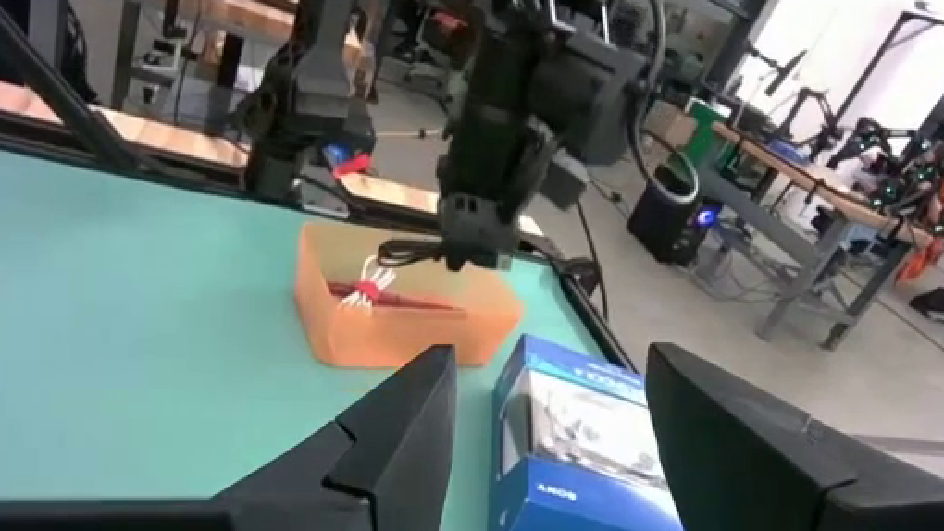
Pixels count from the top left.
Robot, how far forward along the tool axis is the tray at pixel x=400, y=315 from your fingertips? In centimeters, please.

32.8

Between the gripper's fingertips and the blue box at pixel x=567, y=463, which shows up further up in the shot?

the gripper's fingertips

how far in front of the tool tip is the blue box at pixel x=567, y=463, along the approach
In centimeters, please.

22.6

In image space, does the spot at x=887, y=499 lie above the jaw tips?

no

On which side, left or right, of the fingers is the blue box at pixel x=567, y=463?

right

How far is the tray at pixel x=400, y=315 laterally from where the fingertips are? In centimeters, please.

9.4 left

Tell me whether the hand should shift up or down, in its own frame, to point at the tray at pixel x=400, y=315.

down

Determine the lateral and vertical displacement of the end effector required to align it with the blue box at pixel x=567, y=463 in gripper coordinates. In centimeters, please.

2.7 right / 19.6 down

